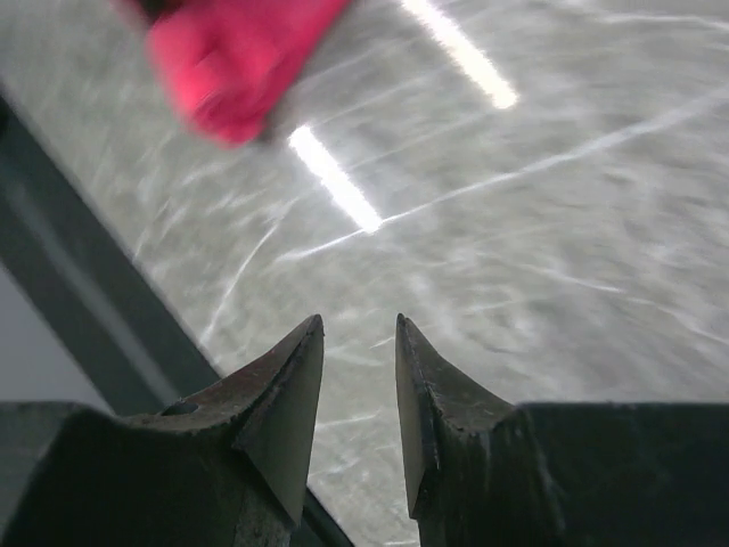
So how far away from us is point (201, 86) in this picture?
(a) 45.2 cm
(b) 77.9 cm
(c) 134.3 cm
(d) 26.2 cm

d

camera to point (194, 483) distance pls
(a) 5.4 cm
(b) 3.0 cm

a

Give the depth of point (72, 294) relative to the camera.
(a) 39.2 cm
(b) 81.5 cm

a

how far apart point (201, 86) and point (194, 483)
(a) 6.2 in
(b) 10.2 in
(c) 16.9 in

b

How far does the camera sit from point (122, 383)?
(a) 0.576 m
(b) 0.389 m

b

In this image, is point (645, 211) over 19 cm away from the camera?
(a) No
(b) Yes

b

